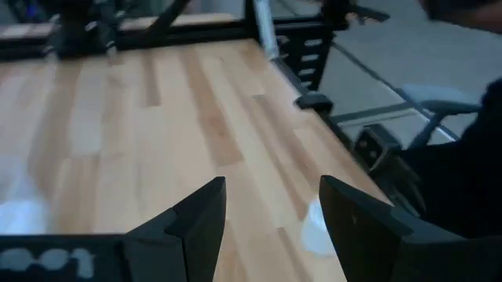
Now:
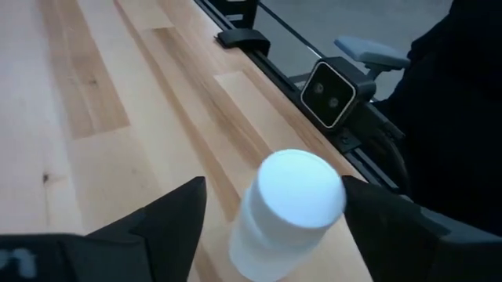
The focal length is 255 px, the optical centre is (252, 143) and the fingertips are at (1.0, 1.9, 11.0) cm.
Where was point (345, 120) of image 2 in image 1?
[381, 166]
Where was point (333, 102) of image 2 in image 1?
[373, 154]
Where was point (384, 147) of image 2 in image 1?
[408, 187]
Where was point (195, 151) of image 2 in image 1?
[282, 180]
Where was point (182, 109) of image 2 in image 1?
[273, 152]
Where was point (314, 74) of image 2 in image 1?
[361, 135]
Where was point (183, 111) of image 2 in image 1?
[274, 154]
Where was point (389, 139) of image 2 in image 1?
[412, 182]
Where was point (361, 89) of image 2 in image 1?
[390, 148]
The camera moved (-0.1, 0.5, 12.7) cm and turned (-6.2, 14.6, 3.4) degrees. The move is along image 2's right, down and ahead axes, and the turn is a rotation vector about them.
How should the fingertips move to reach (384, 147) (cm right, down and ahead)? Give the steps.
In image 1: (408, 187)
Lens distortion: small
Corrected for the turn = (408, 187) rotated by (6.2, -14.6, -3.4) degrees = (329, 149)
Shift in x = 329 - 384 = -55 px
Pixels from centre = 329 - 252 = 77 px
Depth = (focal length * move right - pixels from centre * move ahead) / shift = (255 * (-0.1) - 77 * 12.7) / (-55) = (-25.5 - 977.9) / (-55) = -1003.4 / (-55) = 18.2 cm
Right of the camera = (x - centre x) * depth / focal length = (384 - 252) * 18.2 / 255 = 9.4 cm
Down from the camera = (y - centre y) * depth / focal length = (147 - 143) * 18.2 / 255 = 0.3 cm
From the fingertips = (right, down, depth) - fingertips = (9.4, 0.3, 18.2) - (1.0, 1.9, 11.0) = (8.4, -1.6, 7.2) cm
If I closed now, would that point be between the fingertips? no
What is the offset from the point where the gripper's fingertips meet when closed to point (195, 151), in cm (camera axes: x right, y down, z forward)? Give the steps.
In image 1: (282, 180)
Lens distortion: small
Corrected for the turn = (282, 180) rotated by (6.2, -14.6, -3.4) degrees = (218, 152)
Shift in x = 218 - 195 = 23 px
Pixels from centre = 218 - 252 = -34 px
Depth = (focal length * move right - pixels from centre * move ahead) / shift = (255 * (-0.1) - (-34) * 12.7) / 23 = (-25.5 - (-431.8)) / 23 = 406.3 / 23 = 17.7 cm
Right of the camera = (x - centre x) * depth / focal length = (195 - 252) * 17.7 / 255 = -4.0 cm
Down from the camera = (y - centre y) * depth / focal length = (151 - 143) * 17.7 / 255 = 0.6 cm
From the fingertips = (right, down, depth) - fingertips = (-4.0, 0.6, 17.7) - (1.0, 1.9, 11.0) = (-5.0, -1.3, 6.7) cm
If I closed now, would that point be between the fingertips? no
